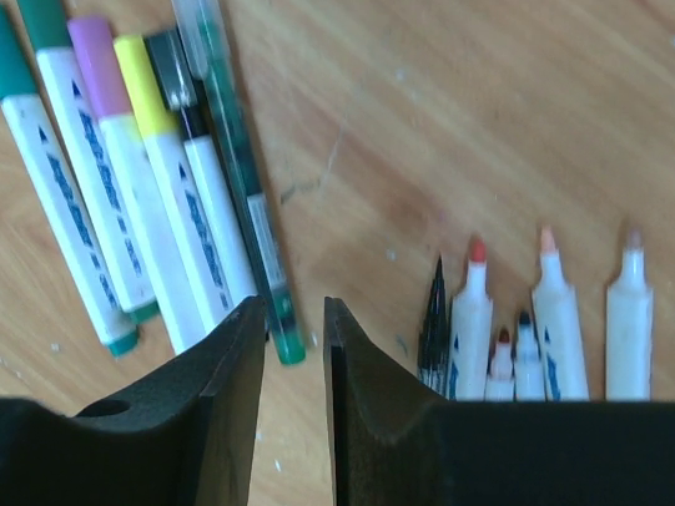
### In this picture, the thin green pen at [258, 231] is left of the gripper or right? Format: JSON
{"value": "left"}

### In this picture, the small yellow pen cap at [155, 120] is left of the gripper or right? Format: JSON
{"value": "left"}

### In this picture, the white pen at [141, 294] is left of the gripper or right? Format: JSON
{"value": "left"}

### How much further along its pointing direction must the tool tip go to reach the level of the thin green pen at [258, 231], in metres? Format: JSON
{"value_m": 0.03}

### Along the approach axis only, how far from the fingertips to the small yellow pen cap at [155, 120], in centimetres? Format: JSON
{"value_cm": 5}

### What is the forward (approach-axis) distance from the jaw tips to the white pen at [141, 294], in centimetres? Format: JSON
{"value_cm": 2}

